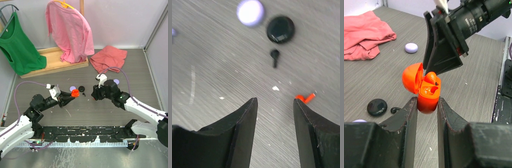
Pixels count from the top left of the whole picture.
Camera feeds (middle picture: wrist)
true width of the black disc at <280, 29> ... 0.047m
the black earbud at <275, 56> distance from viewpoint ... 0.252m
